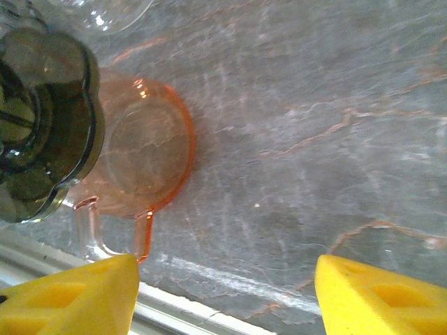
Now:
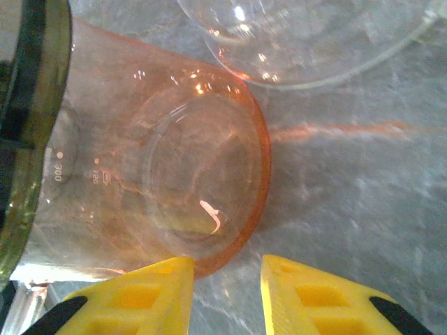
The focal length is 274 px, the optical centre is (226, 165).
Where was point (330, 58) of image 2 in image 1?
[132, 18]
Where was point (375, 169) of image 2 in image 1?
[155, 57]
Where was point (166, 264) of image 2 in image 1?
on the gripper
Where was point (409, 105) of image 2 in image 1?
[162, 28]
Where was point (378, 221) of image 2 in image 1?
[160, 76]
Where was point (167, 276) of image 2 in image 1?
on the gripper
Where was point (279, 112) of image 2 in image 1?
[116, 47]
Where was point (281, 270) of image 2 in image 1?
on the gripper
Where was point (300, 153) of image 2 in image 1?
[128, 62]
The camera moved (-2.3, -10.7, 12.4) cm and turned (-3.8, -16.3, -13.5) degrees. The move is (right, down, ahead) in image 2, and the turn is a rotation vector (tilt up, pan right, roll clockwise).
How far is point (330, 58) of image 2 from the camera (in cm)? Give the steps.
Match in image 1: (132, 18)
Lens distortion: small
Corrected for the turn = (132, 18) rotated by (3.8, 16.3, 13.5) degrees = (249, -9)
Parallax in x = 249 − 330 = -81 px
Pixels from centre = 249 − 226 = 23 px
Depth = (focal length × move right − pixels from centre × move ahead) ÷ parallax = (274 × (-2.3) − 23 × 12.4) ÷ (-81) = (-630.2 − 285.2) ÷ (-81) = -915.4 ÷ (-81) = 11.3 cm
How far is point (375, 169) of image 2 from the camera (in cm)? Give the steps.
Match in image 1: (155, 57)
Lens distortion: small
Corrected for the turn = (155, 57) rotated by (3.8, 16.3, 13.5) degrees = (262, 33)
Parallax in y = 33 − 169 = -136 px
Pixels from centre = 33 − 165 = -132 px
Depth = (focal length × move down − pixels from centre × move ahead) ÷ parallax = (274 × (-10.7) − (-132) × 12.4) ÷ (-136) = (-2931.8 − (-1636.8)) ÷ (-136) = -1295 ÷ (-136) = 9.5 cm
